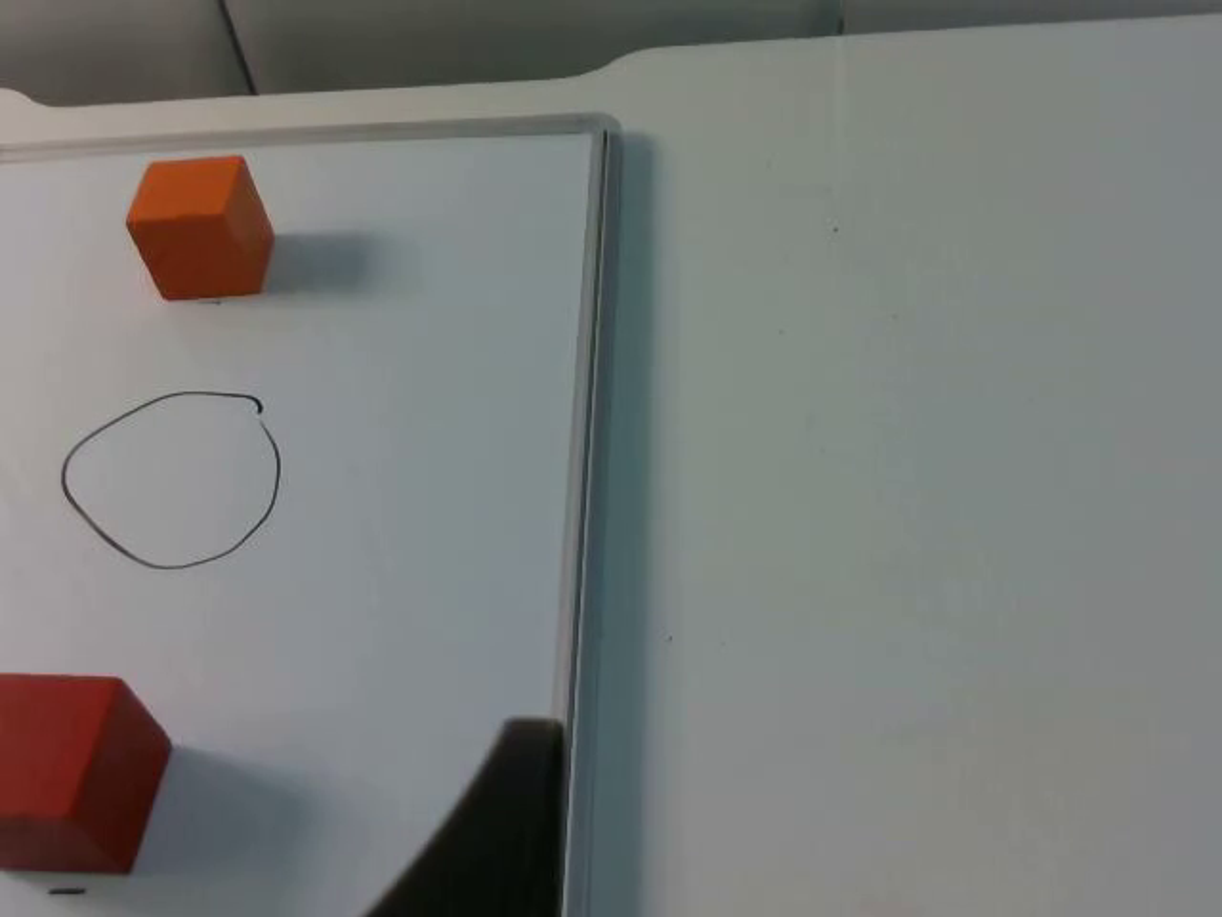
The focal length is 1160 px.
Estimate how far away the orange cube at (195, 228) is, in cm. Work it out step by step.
Real size ≈ 6.9 cm
Endpoints: (131, 233), (270, 224)
Apparent size = √((270 − 131)² + (233 − 224)²) = 139 px
Depth = focal length × real size / apparent size = 1160 × 6.9 / 139 = 57.6 cm
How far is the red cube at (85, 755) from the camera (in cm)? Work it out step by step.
Real size ≈ 6.5 cm
Endpoints: (85, 677), (85, 870)
Apparent size = 870 − 677 = 193 px
Depth = focal length × real size / apparent size = 1160 × 6.5 / 193 = 39.1 cm
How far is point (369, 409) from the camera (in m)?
0.53
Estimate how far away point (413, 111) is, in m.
0.69
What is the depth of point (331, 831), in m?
0.40
